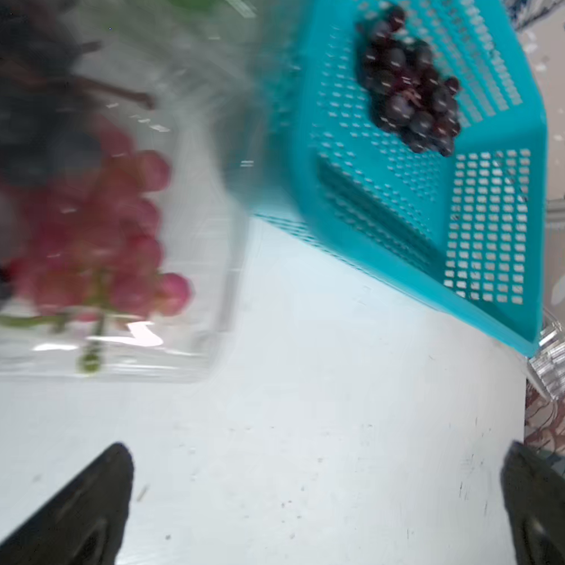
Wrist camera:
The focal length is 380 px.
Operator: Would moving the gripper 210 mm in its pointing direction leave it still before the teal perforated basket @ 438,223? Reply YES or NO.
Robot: YES
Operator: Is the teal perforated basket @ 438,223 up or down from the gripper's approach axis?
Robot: For pointing at the teal perforated basket @ 438,223, the required vertical shift in gripper coordinates is down.
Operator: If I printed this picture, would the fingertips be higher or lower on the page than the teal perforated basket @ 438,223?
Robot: The fingertips are lower in the picture.
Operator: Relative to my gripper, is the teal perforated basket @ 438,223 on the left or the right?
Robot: Aligning the TCP with the teal perforated basket @ 438,223 requires a shift to the right.
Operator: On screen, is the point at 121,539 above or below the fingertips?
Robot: The point at 121,539 appears below the fingertips in the frame.
